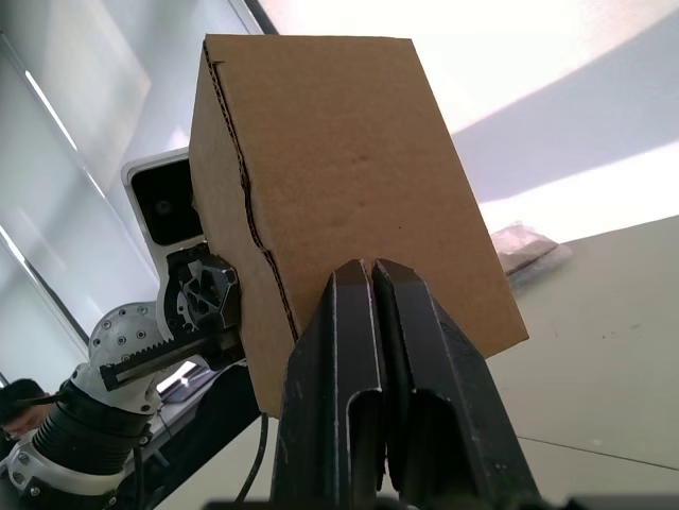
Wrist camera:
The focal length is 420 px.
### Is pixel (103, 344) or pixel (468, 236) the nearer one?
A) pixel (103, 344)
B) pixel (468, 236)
B) pixel (468, 236)

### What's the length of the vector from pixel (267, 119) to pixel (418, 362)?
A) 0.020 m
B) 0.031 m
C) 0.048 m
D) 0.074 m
D) 0.074 m

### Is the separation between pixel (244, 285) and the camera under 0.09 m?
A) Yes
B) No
B) No

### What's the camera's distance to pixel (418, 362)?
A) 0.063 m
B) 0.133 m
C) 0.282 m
A) 0.063 m

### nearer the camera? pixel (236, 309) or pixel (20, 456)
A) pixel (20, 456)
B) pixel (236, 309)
B) pixel (236, 309)

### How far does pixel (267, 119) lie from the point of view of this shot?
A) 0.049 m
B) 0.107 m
B) 0.107 m

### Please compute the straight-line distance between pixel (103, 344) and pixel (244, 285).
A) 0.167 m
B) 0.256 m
A) 0.167 m

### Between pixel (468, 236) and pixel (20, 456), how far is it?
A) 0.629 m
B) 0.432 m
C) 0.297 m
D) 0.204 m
C) 0.297 m

